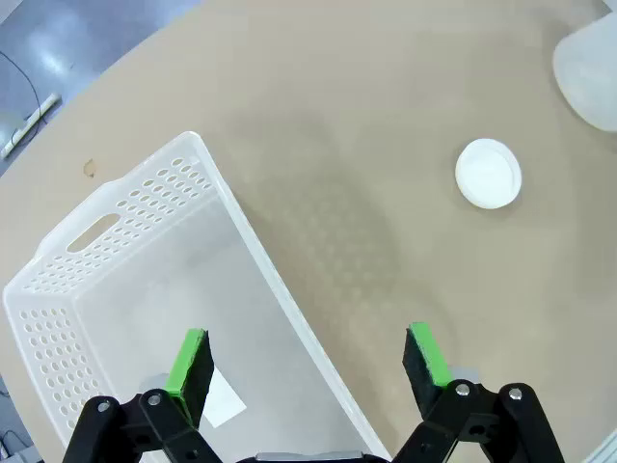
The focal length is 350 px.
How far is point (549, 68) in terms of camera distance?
0.25 metres

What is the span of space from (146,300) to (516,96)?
36.1 centimetres

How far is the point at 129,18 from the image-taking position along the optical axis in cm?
124.1

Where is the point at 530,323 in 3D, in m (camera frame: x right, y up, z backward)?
(0.174, -0.067, -0.228)

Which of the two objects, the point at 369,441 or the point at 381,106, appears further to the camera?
the point at 381,106

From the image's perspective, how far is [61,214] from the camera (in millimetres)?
282

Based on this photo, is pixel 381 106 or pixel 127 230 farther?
pixel 381 106

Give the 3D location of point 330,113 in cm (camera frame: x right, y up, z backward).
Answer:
(1.8, 9.8, -26.5)

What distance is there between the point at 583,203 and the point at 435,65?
0.582ft

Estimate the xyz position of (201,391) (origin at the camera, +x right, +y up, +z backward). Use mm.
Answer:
(-37, -54, -111)

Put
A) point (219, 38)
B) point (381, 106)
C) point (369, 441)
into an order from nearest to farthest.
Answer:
1. point (369, 441)
2. point (381, 106)
3. point (219, 38)

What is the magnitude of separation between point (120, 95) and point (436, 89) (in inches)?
11.53

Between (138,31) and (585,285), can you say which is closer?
(585,285)

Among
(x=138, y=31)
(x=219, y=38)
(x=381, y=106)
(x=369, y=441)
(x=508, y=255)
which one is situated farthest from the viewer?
(x=138, y=31)

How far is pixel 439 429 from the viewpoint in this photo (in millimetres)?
73

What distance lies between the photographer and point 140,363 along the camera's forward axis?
0.26 metres

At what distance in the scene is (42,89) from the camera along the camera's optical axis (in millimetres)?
1261

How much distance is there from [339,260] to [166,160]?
5.40 inches

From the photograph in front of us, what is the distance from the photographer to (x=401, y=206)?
0.820ft

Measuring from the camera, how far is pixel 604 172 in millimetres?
233

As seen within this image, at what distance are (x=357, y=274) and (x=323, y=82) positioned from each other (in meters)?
0.16

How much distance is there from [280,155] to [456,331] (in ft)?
0.62

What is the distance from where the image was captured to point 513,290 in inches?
9.16
